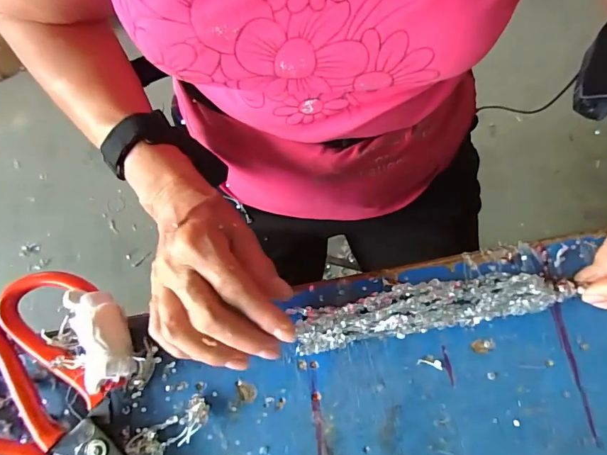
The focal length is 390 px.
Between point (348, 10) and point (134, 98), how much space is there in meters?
0.221

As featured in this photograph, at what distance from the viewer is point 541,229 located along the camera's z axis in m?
0.977

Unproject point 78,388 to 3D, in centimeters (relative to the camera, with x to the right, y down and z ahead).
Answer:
(-14.1, 10.1, 26.4)

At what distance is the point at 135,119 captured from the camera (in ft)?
1.036

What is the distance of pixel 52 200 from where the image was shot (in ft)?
3.733

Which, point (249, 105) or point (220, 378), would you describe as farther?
point (249, 105)

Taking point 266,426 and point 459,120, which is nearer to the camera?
point 266,426

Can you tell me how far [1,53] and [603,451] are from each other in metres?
1.532

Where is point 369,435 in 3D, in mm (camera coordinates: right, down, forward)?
(44, 136, 257)

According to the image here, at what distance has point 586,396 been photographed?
248mm

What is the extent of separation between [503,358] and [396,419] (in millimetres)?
84

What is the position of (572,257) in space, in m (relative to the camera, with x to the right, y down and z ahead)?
(0.200, 0.022, 0.276)

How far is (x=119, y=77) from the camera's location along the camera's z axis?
35.5 cm

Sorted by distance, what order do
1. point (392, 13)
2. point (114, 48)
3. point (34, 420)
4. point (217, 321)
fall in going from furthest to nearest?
point (114, 48)
point (34, 420)
point (217, 321)
point (392, 13)

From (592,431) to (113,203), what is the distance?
1.118 m

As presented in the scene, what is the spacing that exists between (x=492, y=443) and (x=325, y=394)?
0.112 metres

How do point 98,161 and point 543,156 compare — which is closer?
point 543,156

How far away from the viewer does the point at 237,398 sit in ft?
0.889

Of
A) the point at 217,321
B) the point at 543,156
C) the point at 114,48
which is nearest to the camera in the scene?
the point at 217,321

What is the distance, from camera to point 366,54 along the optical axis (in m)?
0.225

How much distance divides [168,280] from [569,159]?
1.156 metres

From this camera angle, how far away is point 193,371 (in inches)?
11.01

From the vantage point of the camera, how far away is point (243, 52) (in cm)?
23.5
